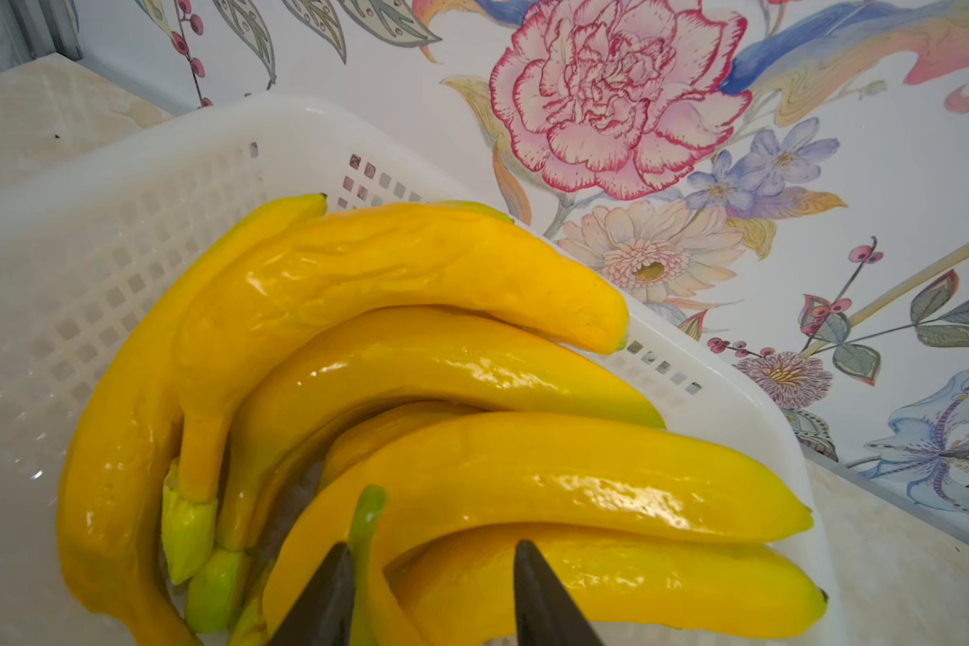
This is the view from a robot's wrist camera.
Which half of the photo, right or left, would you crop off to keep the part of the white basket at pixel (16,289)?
Right.
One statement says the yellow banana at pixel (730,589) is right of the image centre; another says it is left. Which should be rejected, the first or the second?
The second.
